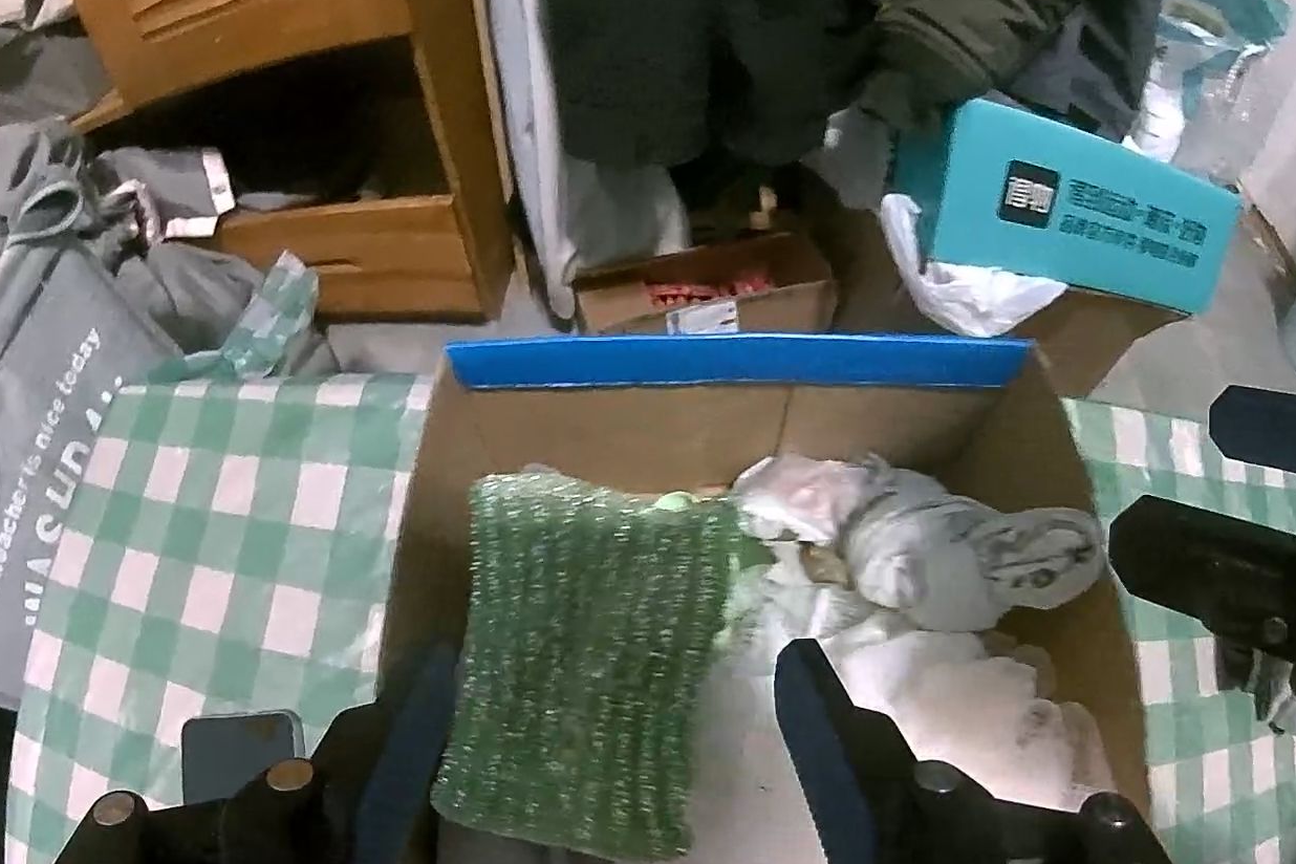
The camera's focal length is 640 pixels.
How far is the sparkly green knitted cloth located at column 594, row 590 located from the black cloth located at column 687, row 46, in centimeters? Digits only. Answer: 40.6
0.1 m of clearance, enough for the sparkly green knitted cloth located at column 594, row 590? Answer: Yes
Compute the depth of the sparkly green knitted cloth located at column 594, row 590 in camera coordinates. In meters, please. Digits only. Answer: 0.175
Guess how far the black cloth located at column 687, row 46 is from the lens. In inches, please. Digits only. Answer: 15.2
